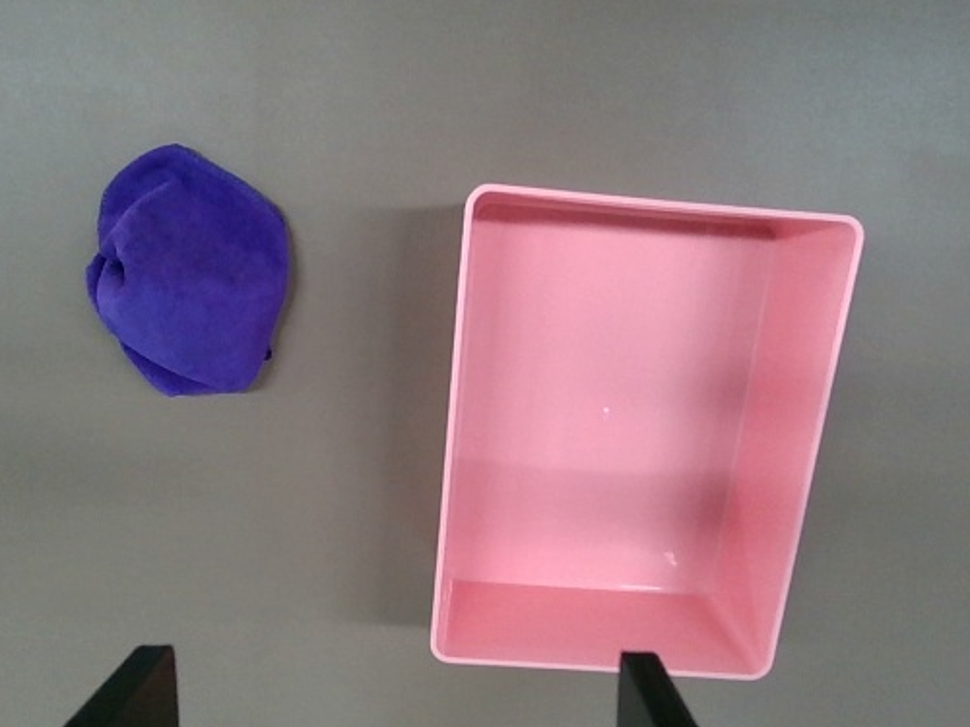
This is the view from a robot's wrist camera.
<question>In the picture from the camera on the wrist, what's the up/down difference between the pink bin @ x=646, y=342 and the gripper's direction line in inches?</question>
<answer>2.0 inches up.</answer>
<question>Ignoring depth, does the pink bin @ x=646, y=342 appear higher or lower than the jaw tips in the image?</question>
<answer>The pink bin @ x=646, y=342 is higher in the image.</answer>
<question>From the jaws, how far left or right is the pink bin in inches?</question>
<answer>6.3 inches right, roughly.</answer>
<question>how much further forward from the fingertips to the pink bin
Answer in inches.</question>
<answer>16.2 inches in the pointing direction.</answer>
